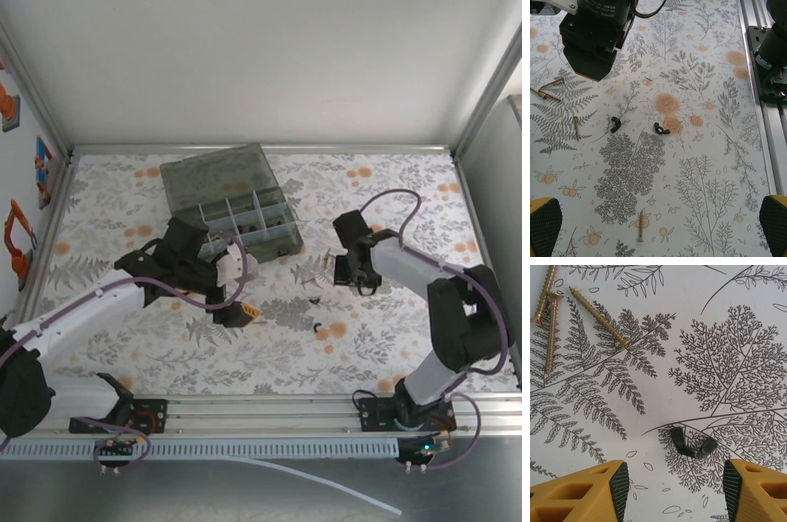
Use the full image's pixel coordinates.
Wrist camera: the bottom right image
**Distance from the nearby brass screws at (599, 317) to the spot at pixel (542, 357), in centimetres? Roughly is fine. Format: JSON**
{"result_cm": 4}

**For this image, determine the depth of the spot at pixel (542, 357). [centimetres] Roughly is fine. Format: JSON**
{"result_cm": 11}

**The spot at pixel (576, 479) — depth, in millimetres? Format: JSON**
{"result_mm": 74}

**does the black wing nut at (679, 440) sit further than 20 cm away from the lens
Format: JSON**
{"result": false}

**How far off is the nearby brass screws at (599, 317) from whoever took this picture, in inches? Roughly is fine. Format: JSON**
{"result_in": 4}

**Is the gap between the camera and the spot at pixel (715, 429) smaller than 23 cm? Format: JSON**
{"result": true}

